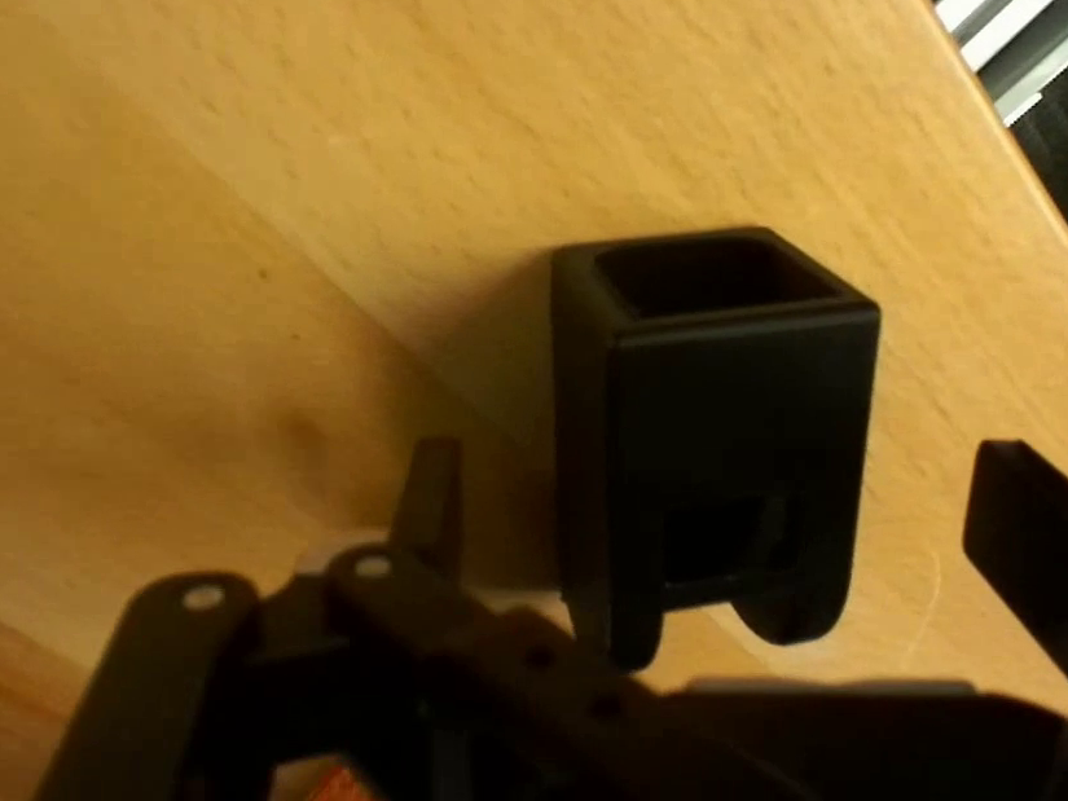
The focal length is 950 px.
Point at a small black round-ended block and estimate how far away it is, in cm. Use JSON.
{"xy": [717, 337], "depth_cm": 14.6}
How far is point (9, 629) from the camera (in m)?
0.191
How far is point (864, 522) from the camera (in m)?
0.226
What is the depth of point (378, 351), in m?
0.183
